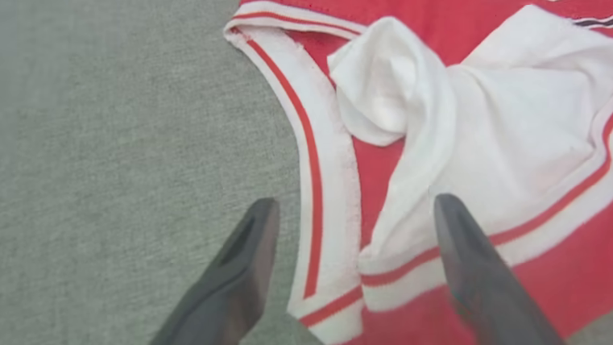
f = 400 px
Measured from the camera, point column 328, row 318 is 0.130 m away.
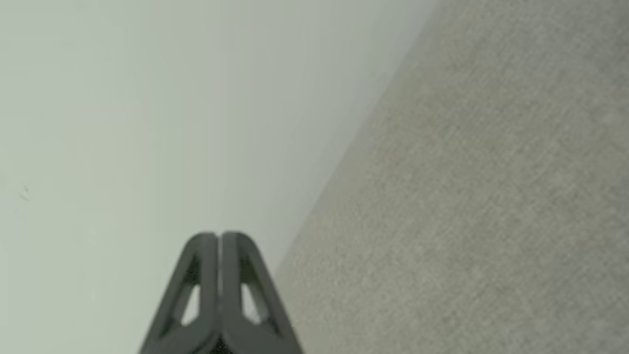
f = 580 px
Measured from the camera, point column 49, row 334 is 0.681 m away.
